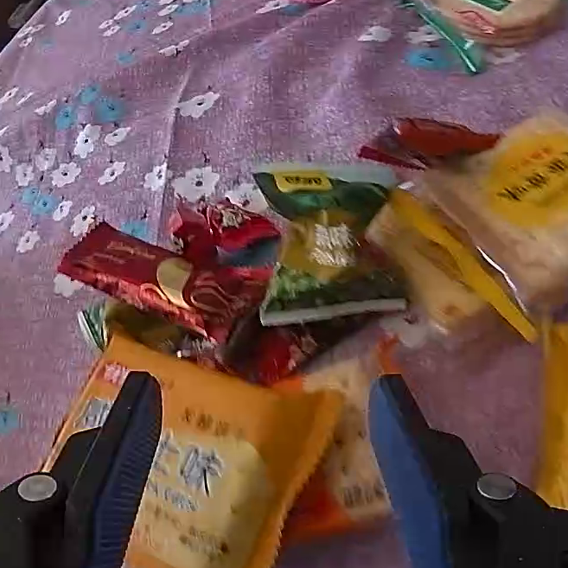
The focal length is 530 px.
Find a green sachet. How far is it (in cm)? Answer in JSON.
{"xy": [329, 271], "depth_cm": 17.4}
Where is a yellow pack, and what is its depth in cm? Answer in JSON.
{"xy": [238, 451], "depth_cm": 14.7}
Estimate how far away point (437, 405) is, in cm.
17.0
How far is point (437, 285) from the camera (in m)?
0.184
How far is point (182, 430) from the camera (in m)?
0.158
